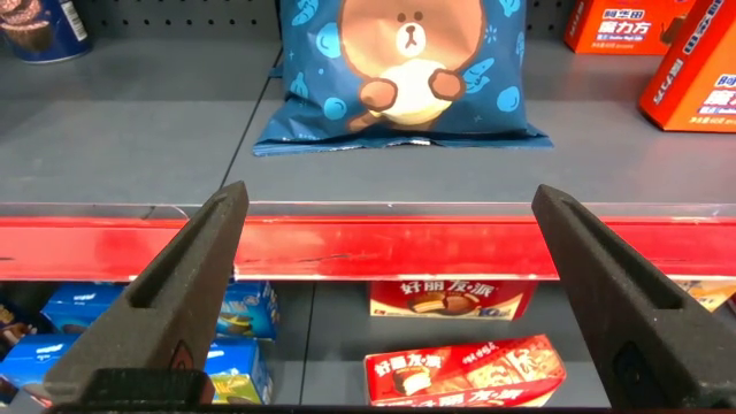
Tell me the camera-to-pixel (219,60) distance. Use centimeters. approximately 39.5 centimeters
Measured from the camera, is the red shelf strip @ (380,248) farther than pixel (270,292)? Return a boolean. false
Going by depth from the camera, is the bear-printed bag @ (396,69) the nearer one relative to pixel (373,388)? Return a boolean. true
